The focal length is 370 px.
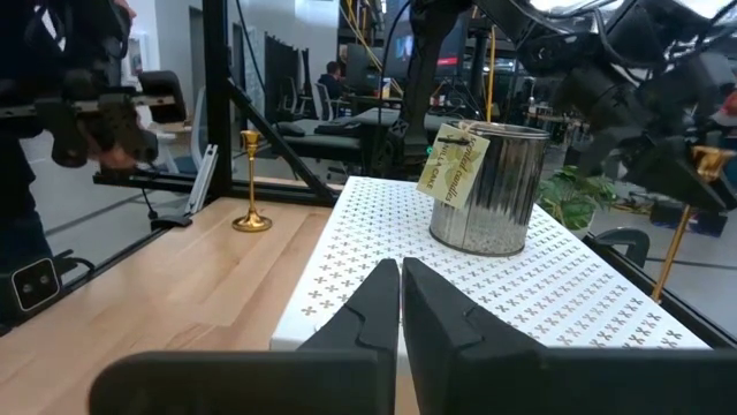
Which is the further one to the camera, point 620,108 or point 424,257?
point 620,108

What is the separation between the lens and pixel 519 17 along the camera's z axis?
1.586ft

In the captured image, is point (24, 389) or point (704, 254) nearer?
point (24, 389)

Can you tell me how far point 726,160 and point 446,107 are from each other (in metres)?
1.002

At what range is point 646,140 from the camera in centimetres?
36.1

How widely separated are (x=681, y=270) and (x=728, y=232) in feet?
4.410

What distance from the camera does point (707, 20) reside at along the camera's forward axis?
1.156ft

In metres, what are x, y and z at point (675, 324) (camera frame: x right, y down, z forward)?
(0.168, 0.062, 0.200)

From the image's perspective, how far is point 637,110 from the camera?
37.7cm

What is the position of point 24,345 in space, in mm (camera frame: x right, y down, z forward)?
(-316, 125, 341)

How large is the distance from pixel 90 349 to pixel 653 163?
22.32 inches

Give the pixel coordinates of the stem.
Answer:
(668, 264)

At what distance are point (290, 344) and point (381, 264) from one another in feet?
0.291

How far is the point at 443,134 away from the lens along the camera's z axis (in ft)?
0.842

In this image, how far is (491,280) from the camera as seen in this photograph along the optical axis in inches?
9.26

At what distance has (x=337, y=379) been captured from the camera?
0.035 metres

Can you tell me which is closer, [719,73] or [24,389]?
[24,389]

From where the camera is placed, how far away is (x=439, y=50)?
2.147 ft
